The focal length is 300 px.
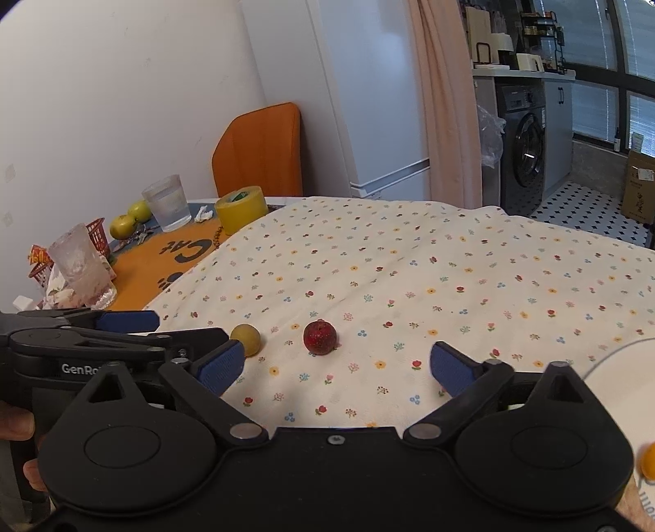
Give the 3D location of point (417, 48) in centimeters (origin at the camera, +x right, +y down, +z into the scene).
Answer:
(26.7, -73.6, 79.0)

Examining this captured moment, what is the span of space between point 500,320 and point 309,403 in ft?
0.502

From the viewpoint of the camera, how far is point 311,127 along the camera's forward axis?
93.5cm

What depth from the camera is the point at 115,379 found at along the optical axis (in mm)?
69

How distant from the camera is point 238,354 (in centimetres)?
12.6

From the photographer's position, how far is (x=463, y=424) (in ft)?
0.191

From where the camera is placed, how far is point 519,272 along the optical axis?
0.245 metres

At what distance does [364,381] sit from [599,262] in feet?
0.884

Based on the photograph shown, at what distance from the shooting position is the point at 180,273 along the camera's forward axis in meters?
0.393

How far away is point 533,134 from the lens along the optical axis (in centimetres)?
132.7

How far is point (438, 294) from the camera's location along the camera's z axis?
253 mm

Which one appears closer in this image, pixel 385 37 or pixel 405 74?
pixel 385 37

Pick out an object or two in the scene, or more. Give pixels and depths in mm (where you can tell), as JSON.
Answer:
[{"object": "white plate", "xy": [614, 389]}, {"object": "small orange fruit", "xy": [649, 467]}, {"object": "red basket", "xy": [98, 235], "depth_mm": 520}]

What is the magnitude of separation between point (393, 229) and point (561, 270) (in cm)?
20.0

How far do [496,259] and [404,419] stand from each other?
0.599 ft

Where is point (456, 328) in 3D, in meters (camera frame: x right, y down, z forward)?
(0.091, 0.044, 0.216)

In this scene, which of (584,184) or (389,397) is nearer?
(389,397)
